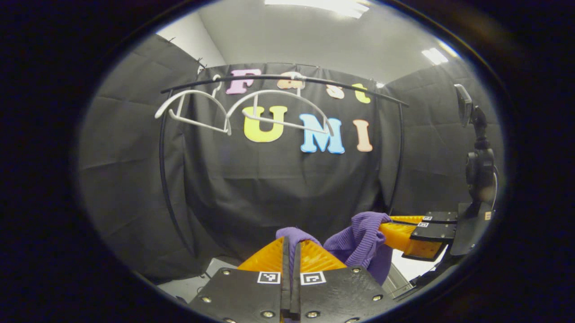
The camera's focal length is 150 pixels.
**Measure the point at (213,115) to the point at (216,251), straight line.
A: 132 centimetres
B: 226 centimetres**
A

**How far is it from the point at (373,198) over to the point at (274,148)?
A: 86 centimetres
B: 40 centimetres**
A

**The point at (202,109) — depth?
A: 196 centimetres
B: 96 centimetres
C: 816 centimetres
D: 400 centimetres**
B

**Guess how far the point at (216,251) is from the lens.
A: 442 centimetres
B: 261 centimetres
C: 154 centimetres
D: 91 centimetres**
D

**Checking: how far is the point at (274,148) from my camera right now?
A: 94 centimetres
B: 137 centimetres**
A

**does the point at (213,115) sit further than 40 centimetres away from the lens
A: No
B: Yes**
B

